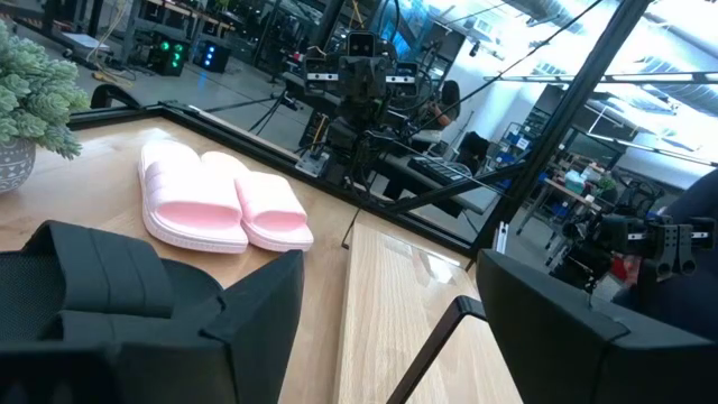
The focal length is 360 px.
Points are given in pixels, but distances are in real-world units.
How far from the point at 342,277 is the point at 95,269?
291 mm

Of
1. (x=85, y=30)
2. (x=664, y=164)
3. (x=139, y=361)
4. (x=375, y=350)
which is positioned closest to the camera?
(x=139, y=361)

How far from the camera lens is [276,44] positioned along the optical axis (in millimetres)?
4216

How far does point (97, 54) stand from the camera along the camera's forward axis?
3.427 meters

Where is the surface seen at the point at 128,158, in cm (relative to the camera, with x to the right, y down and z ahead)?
(-32.8, -6.5, 50.5)

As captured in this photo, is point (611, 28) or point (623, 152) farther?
point (623, 152)

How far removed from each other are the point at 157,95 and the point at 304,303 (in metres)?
3.167

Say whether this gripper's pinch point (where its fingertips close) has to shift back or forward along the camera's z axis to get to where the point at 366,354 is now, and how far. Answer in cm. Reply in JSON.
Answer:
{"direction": "forward", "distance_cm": 18.5}

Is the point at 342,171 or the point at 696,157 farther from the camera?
the point at 696,157

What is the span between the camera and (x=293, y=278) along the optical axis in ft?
0.304

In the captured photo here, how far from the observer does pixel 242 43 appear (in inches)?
163.17

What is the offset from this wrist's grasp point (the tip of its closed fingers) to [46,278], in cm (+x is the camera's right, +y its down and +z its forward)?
(-22.2, 3.0, 13.2)

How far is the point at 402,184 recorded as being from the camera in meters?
1.140

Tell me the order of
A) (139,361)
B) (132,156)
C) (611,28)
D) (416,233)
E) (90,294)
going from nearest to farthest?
(139,361) < (90,294) < (132,156) < (611,28) < (416,233)

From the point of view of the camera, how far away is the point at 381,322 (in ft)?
1.129

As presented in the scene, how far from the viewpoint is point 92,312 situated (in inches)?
7.99

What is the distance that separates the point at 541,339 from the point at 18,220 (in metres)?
0.413

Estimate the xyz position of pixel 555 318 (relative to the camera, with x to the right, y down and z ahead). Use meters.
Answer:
(0.038, 0.022, 0.072)

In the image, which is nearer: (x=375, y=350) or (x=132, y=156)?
(x=375, y=350)

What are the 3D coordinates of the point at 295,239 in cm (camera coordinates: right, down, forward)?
(-8.1, 4.2, 44.5)

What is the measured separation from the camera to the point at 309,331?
1.163 feet

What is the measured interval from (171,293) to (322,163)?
582 millimetres

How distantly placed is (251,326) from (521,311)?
0.060 meters

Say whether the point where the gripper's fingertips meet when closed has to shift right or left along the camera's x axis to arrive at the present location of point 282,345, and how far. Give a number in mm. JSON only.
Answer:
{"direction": "left", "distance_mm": 29}

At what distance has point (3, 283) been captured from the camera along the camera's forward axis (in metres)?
0.230

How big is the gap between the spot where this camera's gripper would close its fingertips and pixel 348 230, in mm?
499

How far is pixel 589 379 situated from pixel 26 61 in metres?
0.422
